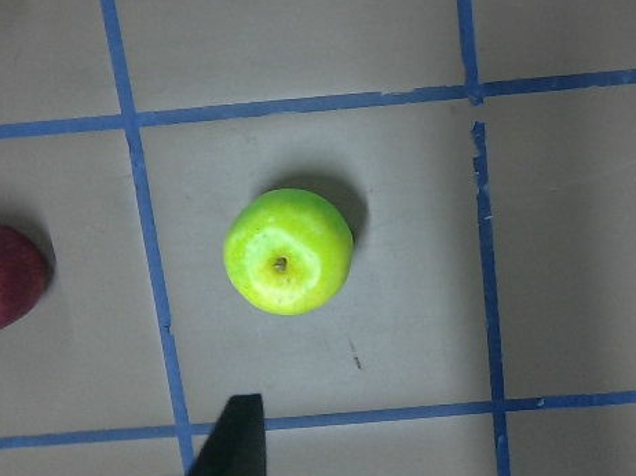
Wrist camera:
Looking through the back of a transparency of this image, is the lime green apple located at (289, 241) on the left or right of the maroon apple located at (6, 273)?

left

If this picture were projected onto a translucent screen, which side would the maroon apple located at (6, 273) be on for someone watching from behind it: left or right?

right

